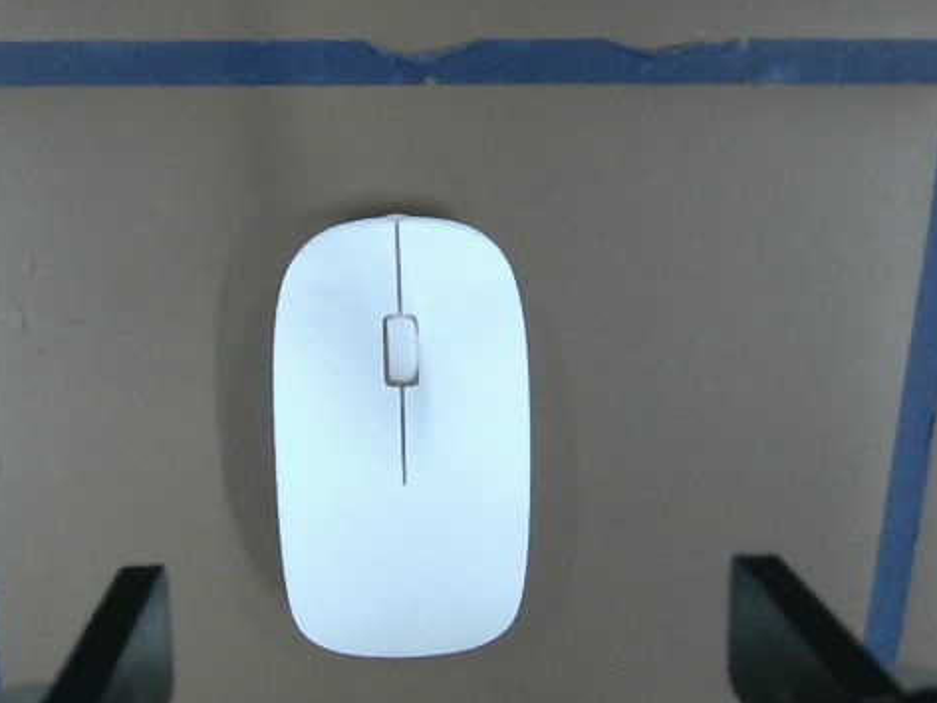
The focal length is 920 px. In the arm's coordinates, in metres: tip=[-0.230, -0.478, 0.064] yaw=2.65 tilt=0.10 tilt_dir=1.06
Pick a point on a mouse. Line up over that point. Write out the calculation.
Mouse: at (400, 318)
Spot straight below the gripper: (430, 469)
Offset right in the image ≈ -0.006 m
Offset up in the image ≈ 0.035 m
Image right, in the arm's axes = (cos(yaw), sin(yaw)) = (cos(2.65), sin(2.65)) = (-0.882, 0.472)
Image up, in the arm's axes = (-sin(yaw), cos(yaw)) = (-0.472, -0.882)
Move = offset right · image right + offset up · image up = -0.006 · (-0.882, 0.472) + 0.035 · (-0.472, -0.882) = (-0.011, -0.034) m
New position = tip + move = (-0.230, -0.478) + (-0.011, -0.034) = (-0.241, -0.512) m
Distance to move = √((-0.011)² + (-0.034)²) = 0.036 m
Lined up to begin with (within 0.02 m)? 0.036 ≥ 0.02, so no
